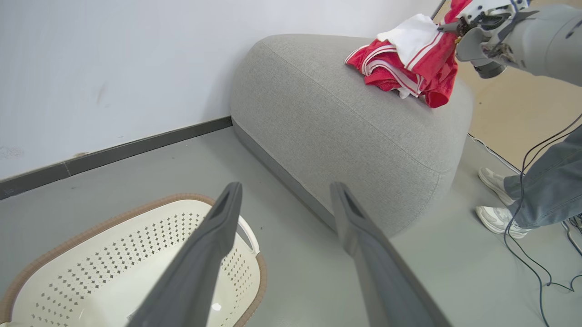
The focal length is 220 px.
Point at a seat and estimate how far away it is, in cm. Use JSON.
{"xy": [340, 122], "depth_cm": 43.2}
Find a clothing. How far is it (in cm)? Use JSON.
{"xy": [409, 63], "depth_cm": 39.5}
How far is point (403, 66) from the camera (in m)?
0.413
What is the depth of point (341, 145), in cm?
43.9
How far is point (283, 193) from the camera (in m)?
0.644
